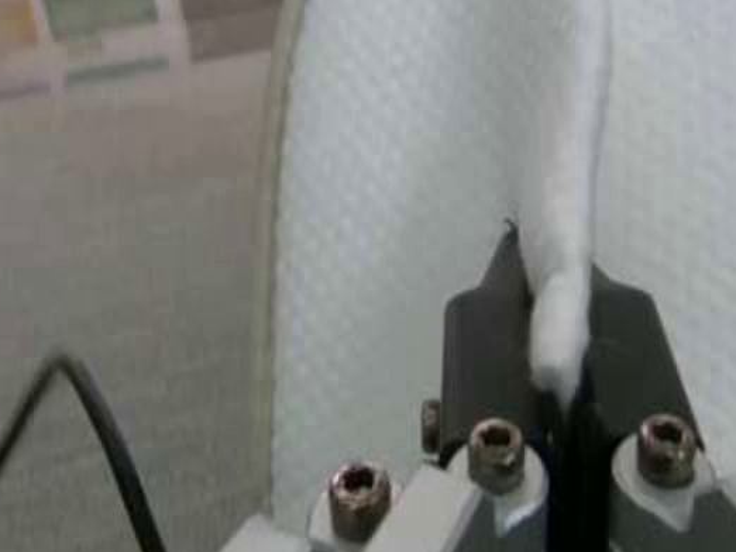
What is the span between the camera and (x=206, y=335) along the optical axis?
121.4 cm

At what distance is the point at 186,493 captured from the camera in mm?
938

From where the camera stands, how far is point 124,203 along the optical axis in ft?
5.582

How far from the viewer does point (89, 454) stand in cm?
101.5

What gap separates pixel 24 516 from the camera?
0.946m

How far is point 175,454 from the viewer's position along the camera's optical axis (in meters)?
0.998

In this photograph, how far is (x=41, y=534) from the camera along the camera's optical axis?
91.9cm

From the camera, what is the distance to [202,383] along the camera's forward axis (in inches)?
43.80

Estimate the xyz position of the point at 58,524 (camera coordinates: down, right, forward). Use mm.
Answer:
(236, -384, 926)

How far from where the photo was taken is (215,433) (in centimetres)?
100.8
